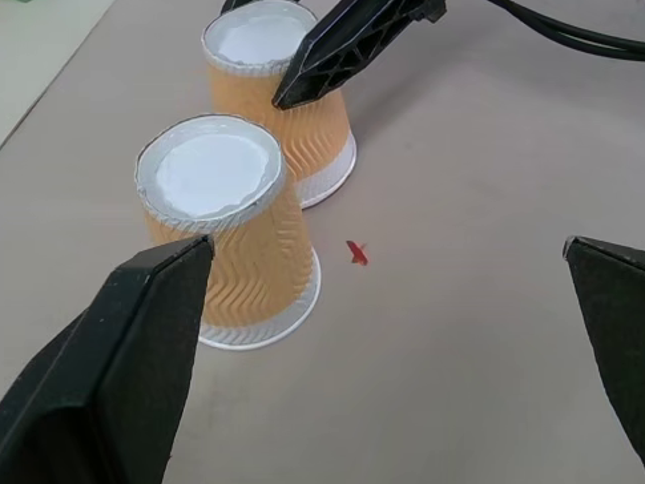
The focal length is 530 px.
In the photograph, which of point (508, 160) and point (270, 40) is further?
point (508, 160)

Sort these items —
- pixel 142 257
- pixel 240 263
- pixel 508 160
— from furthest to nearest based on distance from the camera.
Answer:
pixel 508 160 > pixel 240 263 > pixel 142 257

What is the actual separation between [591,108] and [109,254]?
0.29 meters

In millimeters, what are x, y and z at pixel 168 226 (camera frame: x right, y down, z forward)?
(-53, -6, 184)

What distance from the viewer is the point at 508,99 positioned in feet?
1.05

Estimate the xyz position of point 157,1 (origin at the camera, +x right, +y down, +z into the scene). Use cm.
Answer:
(-12.7, -18.5, 40.0)

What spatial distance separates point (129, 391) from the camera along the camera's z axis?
67mm

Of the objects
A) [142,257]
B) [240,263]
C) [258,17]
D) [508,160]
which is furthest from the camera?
[508,160]

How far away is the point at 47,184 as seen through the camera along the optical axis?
30.1 centimetres

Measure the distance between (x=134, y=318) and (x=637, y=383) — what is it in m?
0.07

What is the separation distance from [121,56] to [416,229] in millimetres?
243

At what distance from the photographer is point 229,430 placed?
0.729ft

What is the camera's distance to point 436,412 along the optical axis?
0.722ft

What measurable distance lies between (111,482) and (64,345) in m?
0.02

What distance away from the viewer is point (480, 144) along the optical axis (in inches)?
11.87

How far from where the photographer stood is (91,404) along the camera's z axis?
0.196 feet

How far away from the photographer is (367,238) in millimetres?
270

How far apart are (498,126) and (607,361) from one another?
0.803 feet

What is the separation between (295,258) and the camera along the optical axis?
21.9 centimetres

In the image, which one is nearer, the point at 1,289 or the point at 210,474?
the point at 210,474

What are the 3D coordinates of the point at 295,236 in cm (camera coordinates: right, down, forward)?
(-1.0, -0.3, 21.2)

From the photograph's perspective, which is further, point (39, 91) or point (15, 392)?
point (39, 91)

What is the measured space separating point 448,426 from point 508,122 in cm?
18.5
